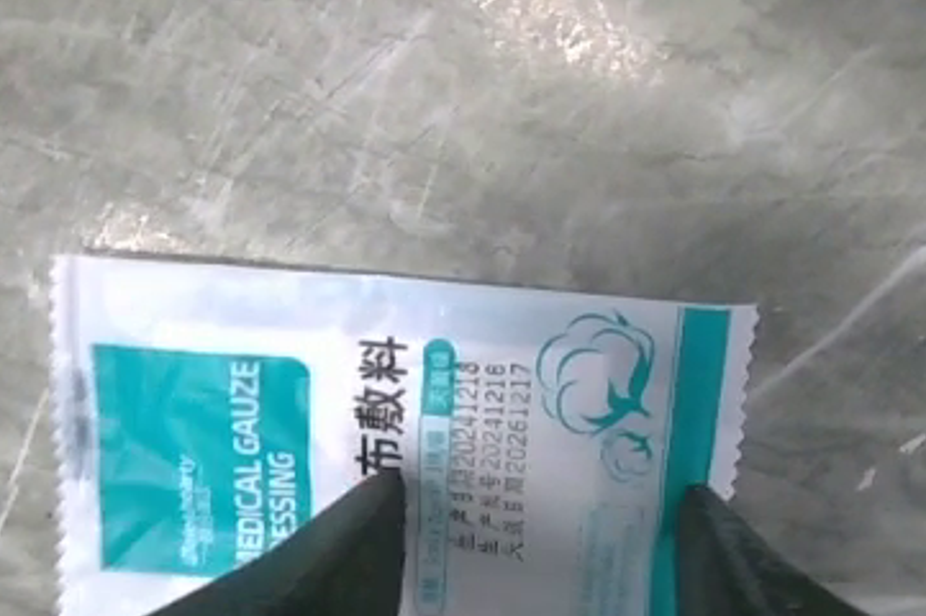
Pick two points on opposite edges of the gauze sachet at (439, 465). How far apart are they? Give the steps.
Physical size: about 10.2 cm
Edge pixels: (59, 444), (732, 482)
Size in the image = sqrt((732 - 59)^2 + (482 - 444)^2) = 674 px
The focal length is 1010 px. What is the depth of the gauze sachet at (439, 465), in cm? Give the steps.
Depth = focal length * physical size / size in the image = 1010 * 10.2 / 674 = 15.3 cm
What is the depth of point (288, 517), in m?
0.15
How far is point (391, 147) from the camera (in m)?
0.14
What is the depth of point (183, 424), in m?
0.15
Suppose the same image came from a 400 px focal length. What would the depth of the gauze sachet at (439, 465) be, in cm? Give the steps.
Depth = focal length * physical size / size in the image = 400 * 10.2 / 674 = 6.1 cm
